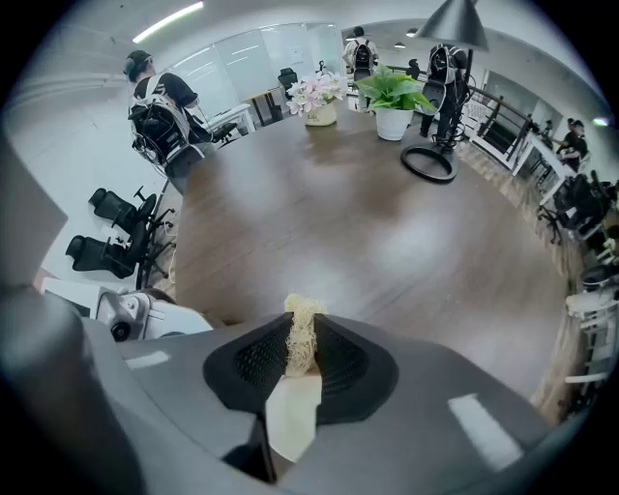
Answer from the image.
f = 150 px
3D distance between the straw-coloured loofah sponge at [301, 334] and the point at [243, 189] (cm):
35.8
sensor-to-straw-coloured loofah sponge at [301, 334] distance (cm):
9.9
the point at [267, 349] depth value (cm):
7.3
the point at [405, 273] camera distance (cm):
17.9
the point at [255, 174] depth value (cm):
36.5
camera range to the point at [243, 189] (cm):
34.3
